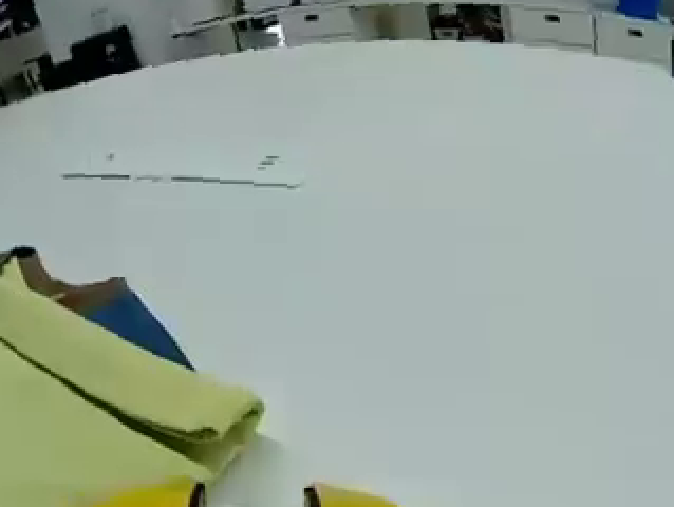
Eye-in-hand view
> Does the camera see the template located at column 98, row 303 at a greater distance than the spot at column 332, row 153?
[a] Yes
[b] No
b
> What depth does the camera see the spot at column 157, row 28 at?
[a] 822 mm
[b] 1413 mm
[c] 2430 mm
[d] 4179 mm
c
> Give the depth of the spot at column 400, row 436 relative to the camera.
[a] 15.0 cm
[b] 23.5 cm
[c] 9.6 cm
a
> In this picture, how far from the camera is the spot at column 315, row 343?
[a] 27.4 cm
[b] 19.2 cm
b
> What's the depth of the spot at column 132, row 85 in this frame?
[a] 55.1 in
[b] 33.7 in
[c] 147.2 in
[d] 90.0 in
b
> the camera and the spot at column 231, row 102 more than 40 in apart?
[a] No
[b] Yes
a
